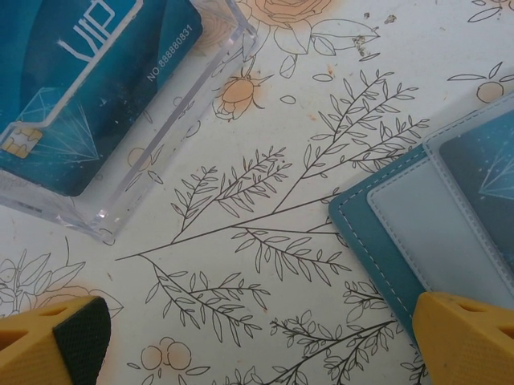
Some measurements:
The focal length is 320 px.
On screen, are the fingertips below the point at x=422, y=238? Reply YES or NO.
YES
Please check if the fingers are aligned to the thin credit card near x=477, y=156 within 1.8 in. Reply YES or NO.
NO
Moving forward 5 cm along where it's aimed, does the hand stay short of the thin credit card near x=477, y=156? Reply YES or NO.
NO
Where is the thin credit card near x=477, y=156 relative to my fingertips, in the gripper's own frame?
right 2.7 in / up 1.6 in / forward 0.9 in
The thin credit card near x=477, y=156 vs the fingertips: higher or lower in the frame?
higher
